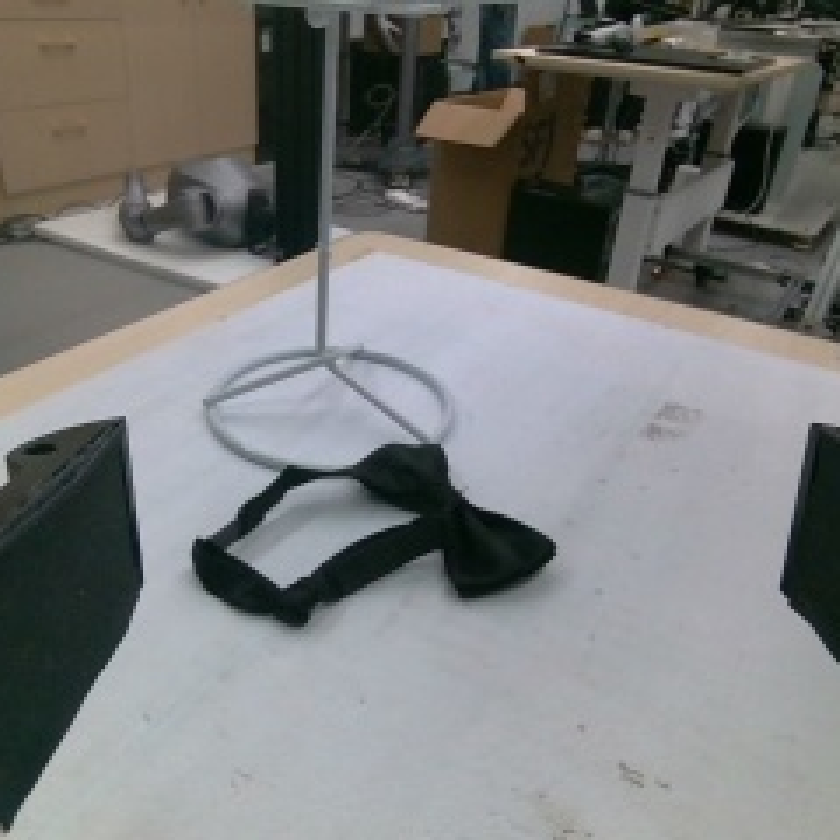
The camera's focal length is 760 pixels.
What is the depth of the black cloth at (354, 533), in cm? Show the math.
Actual span ≈ 12.8 cm
Edges: (193, 559), (494, 511)
Apparent span = √((494 - 193)² + (559 - 511)²) = 305 px
Distance from the camera = focal length × actual span / apparent span = 760 × 12.8 / 305 = 31.9 cm
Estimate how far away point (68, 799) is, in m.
0.22
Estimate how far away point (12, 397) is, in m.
0.44
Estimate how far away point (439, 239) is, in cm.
232.6
